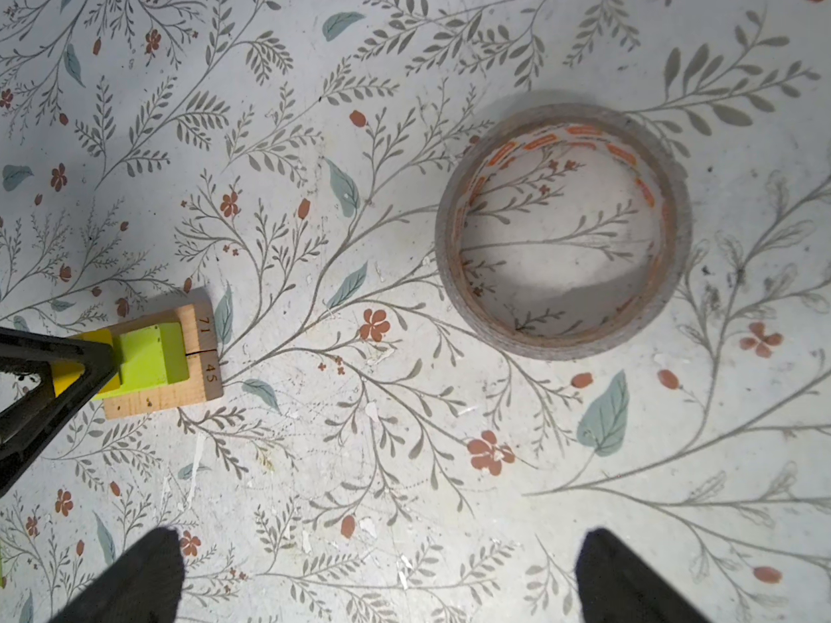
Suppose a half-photo thumbnail must exclude the tape roll. Which half, right or left, should it show?
Left.
With x increasing rightward, is the step dx from the tape roll to the image centre positive?
No.
